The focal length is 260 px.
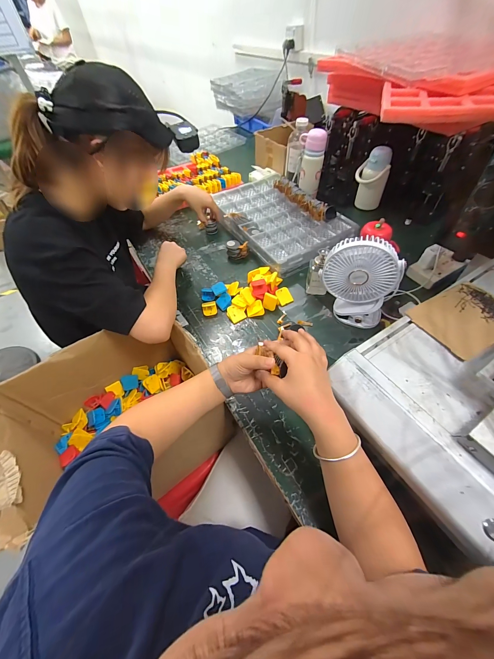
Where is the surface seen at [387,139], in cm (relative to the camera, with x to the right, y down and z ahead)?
(48.6, -65.9, 90.4)

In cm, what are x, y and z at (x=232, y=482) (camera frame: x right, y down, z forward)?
(-3.3, 34.6, 58.8)

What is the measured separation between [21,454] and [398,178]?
4.127 ft

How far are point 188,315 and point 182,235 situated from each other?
389 mm

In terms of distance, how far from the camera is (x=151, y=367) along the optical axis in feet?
2.403

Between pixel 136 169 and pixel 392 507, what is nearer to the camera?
pixel 392 507

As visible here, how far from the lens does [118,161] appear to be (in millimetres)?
501

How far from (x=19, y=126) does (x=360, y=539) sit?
2.674 ft

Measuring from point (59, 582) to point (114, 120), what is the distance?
62.7cm

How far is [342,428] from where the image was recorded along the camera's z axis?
1.095 ft

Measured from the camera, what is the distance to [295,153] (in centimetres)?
93.0

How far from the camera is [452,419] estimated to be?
333 mm

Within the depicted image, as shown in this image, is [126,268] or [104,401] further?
[126,268]

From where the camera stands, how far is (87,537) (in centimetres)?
19.8

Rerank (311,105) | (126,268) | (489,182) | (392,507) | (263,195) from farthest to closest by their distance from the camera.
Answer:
(311,105)
(263,195)
(126,268)
(489,182)
(392,507)

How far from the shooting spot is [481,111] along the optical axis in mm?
487

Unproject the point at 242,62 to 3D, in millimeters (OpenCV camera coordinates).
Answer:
(-29, -1791, 1749)

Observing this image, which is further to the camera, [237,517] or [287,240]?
[287,240]

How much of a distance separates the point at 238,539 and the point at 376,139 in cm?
121.6

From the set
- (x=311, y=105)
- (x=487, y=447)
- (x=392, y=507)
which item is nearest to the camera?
(x=487, y=447)

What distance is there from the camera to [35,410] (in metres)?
0.586

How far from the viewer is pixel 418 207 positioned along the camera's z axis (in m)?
0.916

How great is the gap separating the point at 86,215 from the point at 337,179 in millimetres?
847
